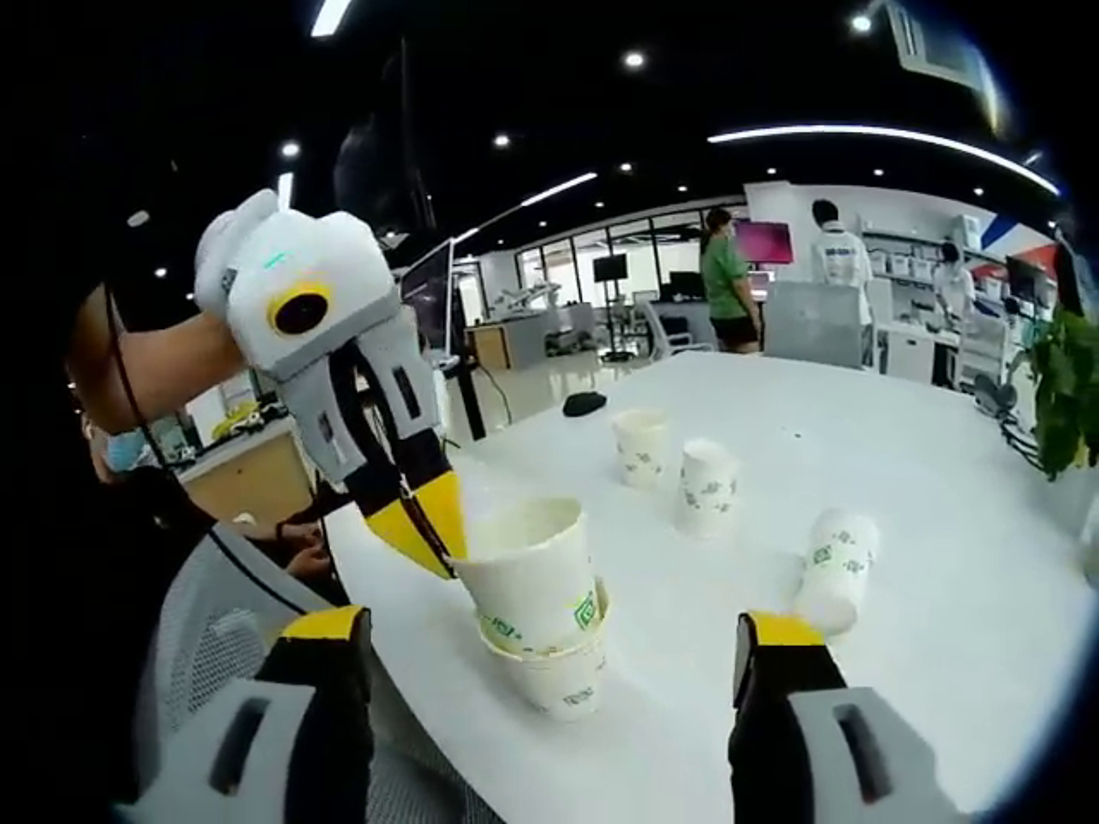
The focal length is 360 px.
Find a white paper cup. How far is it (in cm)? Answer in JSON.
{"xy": [639, 428], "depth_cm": 42.4}
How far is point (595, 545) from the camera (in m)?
0.360
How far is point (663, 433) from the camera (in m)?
0.416
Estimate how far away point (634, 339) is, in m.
5.072
